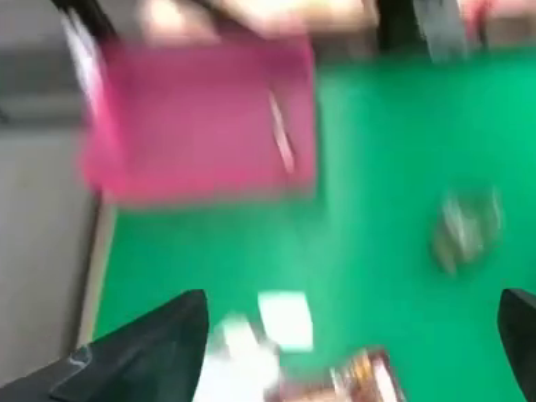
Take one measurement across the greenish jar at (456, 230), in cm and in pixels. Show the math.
Physical size ≈ 5.7 cm
Edge pixels: (431, 230), (498, 230)
Size in pixels = 498 - 431 = 67 px
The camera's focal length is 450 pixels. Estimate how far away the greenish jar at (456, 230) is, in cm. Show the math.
Depth = focal length × physical size / size in pixels = 450 × 5.7 / 67 = 38.3 cm
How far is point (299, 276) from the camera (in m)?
0.467
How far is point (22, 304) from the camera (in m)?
1.348
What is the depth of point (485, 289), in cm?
44.4
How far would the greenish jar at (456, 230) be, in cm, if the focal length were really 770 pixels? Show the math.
Depth = focal length × physical size / size in pixels = 770 × 5.7 / 67 = 65.5 cm
